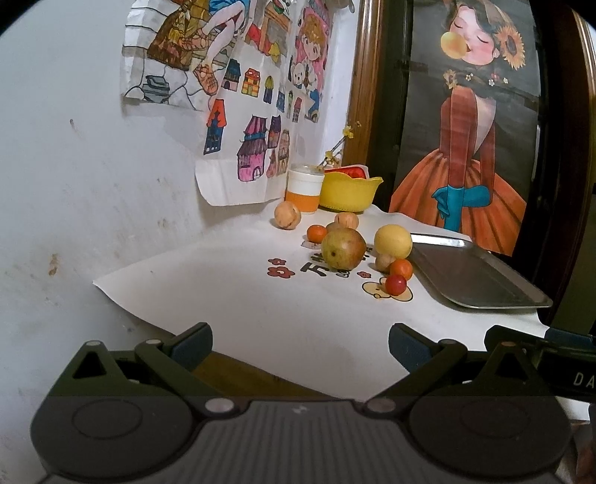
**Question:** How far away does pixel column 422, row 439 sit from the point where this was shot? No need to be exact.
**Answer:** 4 centimeters

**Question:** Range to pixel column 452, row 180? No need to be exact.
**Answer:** 93 centimeters

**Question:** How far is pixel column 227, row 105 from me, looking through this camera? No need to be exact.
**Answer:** 34 centimeters

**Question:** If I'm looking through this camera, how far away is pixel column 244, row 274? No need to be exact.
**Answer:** 29 centimeters

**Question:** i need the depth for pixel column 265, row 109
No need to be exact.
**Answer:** 42 centimeters

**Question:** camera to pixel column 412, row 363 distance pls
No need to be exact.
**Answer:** 11 centimeters

